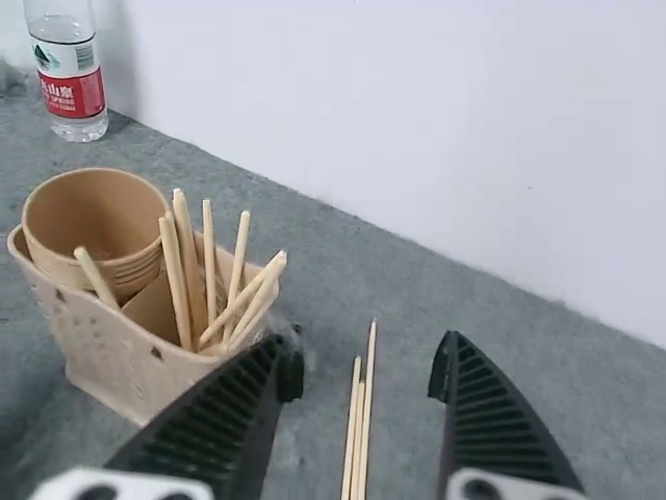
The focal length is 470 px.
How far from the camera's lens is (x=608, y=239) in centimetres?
49.2

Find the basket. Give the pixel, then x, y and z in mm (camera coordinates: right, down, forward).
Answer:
[99,355], at (-154, 73, 319)

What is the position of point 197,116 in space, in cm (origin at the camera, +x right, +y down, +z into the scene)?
(-16.0, -15.9, 57.9)

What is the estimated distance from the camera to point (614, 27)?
37.4cm

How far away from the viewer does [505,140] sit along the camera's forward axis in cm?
46.5

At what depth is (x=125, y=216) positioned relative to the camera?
1.069 ft

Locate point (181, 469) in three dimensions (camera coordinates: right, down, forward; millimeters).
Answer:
(-25, 38, 81)

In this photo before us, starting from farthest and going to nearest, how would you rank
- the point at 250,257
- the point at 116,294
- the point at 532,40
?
1. the point at 250,257
2. the point at 532,40
3. the point at 116,294

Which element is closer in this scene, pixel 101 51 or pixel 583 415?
pixel 583 415

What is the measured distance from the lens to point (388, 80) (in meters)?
0.469

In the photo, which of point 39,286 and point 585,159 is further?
point 585,159

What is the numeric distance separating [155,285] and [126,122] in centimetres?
38.0

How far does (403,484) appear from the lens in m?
0.367

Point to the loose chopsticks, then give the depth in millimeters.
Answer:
(361, 418), 397 millimeters

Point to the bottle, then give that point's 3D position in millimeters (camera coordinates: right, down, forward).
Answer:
(66,68), at (-276, -188, 500)

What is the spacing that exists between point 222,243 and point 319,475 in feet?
0.814

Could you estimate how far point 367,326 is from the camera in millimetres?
459

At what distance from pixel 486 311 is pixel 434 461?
0.175 m

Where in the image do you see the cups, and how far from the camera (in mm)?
(95,223), 322 mm

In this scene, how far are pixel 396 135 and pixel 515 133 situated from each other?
11.7 cm

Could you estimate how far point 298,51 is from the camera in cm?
48.3
